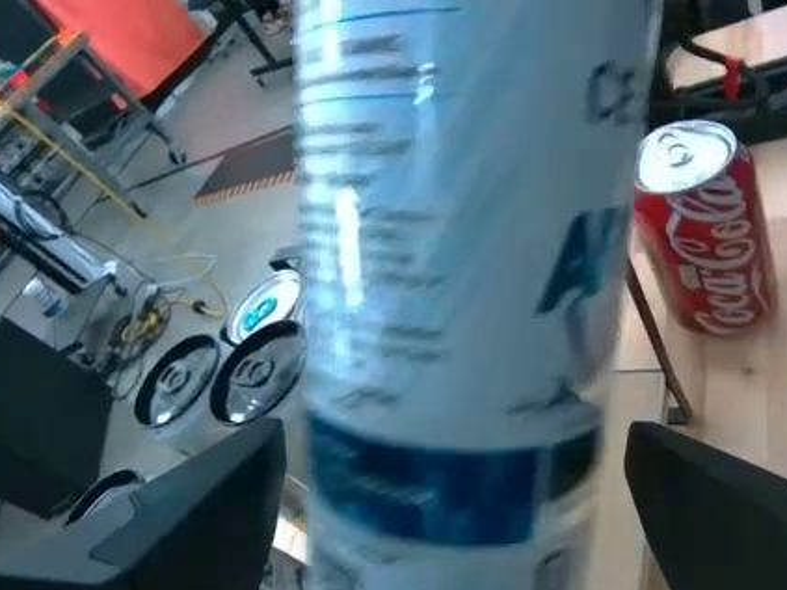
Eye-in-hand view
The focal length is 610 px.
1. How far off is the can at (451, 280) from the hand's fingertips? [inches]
1.4 in away.
